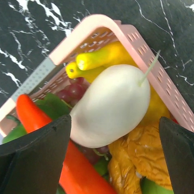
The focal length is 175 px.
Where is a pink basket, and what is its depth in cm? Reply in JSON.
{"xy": [90, 24], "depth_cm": 12.7}
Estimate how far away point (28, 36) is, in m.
0.25
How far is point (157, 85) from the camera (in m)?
0.13
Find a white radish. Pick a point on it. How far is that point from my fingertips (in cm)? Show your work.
Where the fingertips would meet: pixel (114, 119), depth ~ 14.9 cm
White radish: pixel (110, 105), depth ~ 12.9 cm
Forward = object depth - fingertip depth = 12.9 - 14.9 = -2.0 cm
Right of the fingertips ~ -0.2 cm
Down from the fingertips ~ -1.3 cm
Total distance = sqrt(forward**2 + right**2 + down**2) = sqrt((-2.0)**2 + (-0.2)**2 + (-1.3)**2) = 2.4 cm
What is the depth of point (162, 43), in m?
0.19
